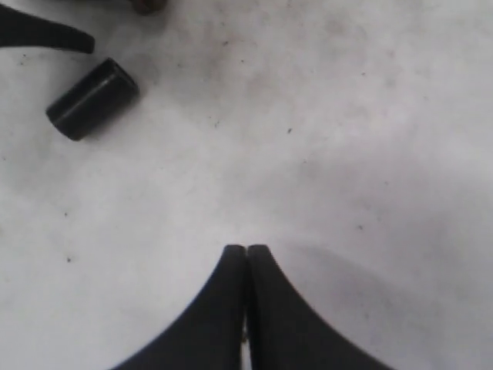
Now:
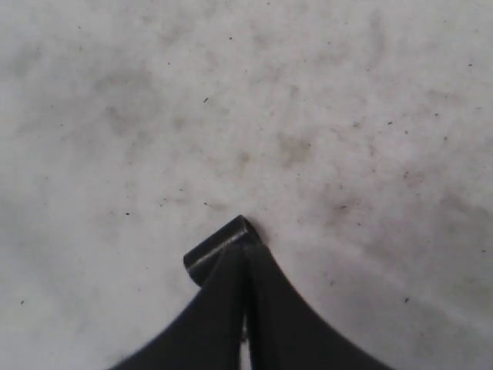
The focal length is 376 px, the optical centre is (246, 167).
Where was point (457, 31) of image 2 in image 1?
out of view
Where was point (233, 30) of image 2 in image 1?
out of view
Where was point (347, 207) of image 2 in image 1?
[227, 43]
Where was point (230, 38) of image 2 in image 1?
out of view
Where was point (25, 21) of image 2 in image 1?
out of view
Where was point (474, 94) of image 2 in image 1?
out of view
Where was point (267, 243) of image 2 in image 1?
[145, 91]
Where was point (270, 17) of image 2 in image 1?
out of view
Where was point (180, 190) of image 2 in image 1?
hidden
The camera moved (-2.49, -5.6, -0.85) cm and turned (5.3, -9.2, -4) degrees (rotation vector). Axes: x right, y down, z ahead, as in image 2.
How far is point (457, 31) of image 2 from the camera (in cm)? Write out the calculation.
In image 1: out of view, so can't triangulate
Depth ≈ 17.7 cm
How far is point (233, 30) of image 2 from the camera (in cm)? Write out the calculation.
In image 1: out of view, so can't triangulate
Depth ≈ 20.2 cm
